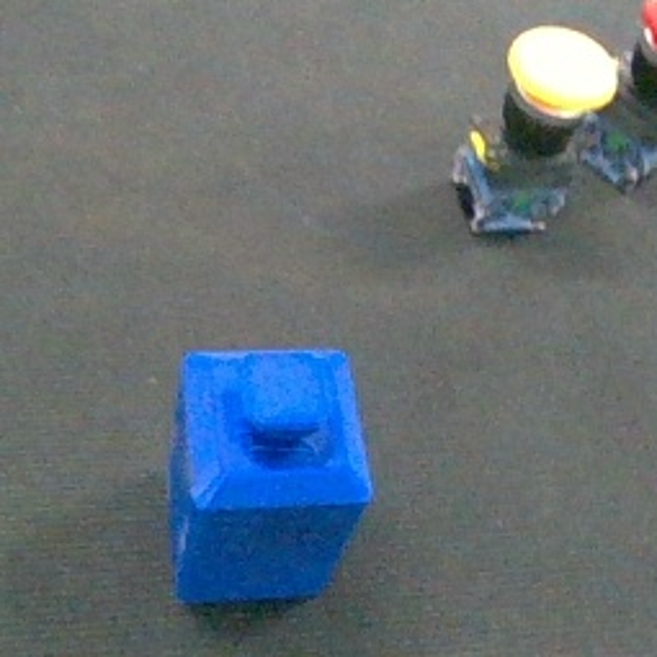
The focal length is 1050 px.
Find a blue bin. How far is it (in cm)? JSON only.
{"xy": [269, 462], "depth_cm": 26.1}
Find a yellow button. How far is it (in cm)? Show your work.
Position in the image: (560, 68)
Opposite edges: (511, 72), (614, 72)
Apparent size = 614 - 511 = 103 px
Physical size ≈ 3.8 cm
Depth = focal length * physical size / apparent size = 1050 * 3.8 / 103 = 38.7 cm
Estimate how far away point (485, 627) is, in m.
0.319
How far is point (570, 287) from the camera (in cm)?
41.1
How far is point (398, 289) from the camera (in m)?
0.398
